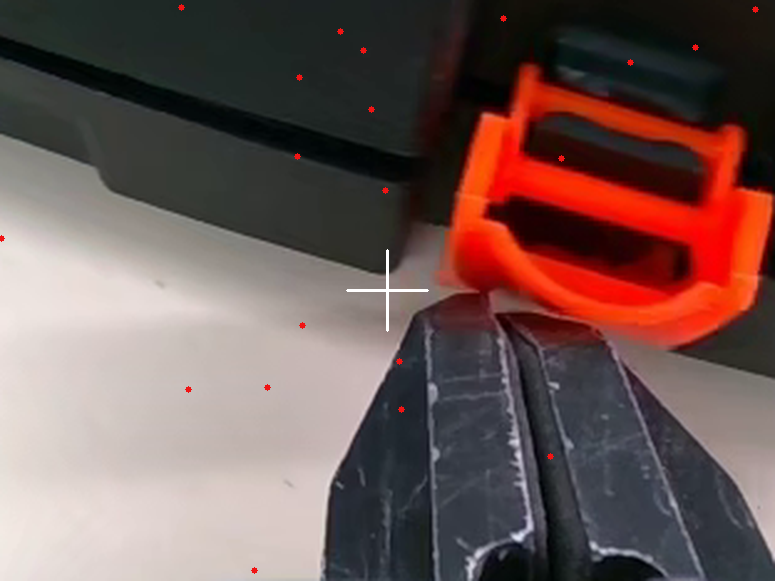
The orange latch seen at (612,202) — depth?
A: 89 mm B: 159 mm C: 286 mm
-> A
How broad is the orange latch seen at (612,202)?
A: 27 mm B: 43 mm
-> A
